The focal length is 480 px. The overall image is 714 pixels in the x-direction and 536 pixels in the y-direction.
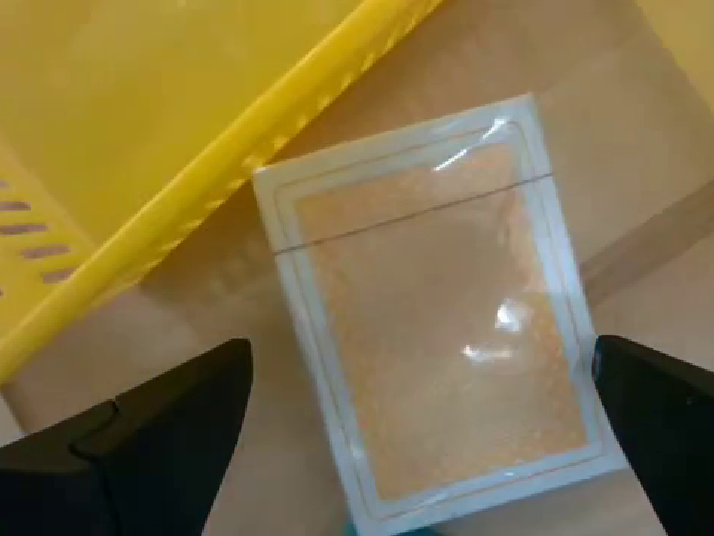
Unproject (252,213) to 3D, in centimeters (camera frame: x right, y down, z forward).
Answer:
(-2.7, -1.4, 12.8)

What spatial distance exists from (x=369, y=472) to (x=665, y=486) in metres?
0.057

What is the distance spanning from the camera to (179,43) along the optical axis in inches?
4.91

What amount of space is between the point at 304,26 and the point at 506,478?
11.7 cm

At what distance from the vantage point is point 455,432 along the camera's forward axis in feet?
0.338

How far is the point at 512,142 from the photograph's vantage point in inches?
3.98

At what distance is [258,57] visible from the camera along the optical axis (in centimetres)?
12.3

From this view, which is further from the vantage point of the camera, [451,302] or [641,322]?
[641,322]

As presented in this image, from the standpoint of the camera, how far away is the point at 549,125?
12.4cm

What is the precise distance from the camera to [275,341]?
0.425 ft

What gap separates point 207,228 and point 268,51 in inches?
1.88

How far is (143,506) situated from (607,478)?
119 millimetres

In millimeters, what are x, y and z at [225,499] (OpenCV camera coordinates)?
(-36, 63, 132)

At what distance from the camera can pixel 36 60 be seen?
12.7 cm

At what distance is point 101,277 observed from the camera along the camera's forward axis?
0.246 feet

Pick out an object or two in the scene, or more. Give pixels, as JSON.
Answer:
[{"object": "clear flat case", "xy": [438, 298]}]

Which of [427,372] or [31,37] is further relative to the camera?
[31,37]
